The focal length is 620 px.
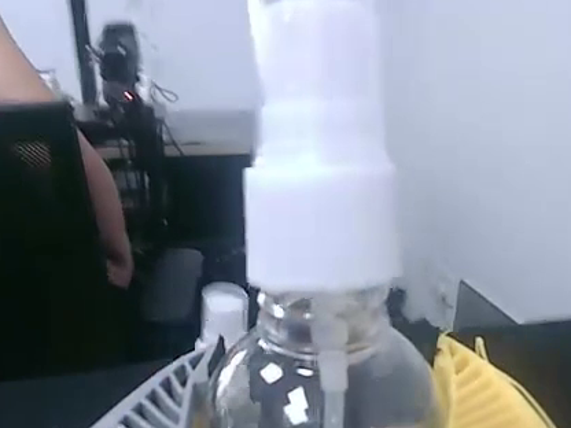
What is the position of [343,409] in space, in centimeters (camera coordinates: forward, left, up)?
(10.0, -0.9, -3.2)

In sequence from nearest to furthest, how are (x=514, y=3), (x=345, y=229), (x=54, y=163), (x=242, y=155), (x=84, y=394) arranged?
(x=345, y=229)
(x=84, y=394)
(x=54, y=163)
(x=514, y=3)
(x=242, y=155)

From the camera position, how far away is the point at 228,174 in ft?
5.24

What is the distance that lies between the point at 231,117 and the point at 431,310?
735 mm

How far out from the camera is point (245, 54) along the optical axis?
163.6cm

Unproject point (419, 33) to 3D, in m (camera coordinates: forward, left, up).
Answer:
(1.417, -0.301, 0.404)

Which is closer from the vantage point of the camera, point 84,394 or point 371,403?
point 371,403

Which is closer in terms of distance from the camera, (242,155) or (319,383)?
(319,383)

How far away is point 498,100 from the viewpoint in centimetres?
117.5

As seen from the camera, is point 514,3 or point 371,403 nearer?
point 371,403

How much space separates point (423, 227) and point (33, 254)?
106.8 centimetres

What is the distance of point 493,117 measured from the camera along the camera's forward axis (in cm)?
119.9

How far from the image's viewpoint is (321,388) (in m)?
0.10

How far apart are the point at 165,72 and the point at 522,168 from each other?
94.1 centimetres

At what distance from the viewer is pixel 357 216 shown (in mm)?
97

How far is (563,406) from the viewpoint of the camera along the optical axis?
44.7 centimetres

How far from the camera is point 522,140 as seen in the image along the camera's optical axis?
1.12 meters

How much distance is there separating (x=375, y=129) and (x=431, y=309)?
5.001 ft

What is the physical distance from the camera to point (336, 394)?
10.0 centimetres

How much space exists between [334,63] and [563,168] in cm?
102.8

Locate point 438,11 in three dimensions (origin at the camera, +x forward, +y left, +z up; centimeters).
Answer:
(132.0, -32.0, 42.2)

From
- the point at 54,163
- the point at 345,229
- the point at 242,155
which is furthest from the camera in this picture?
the point at 242,155

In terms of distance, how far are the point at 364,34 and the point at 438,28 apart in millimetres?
1322
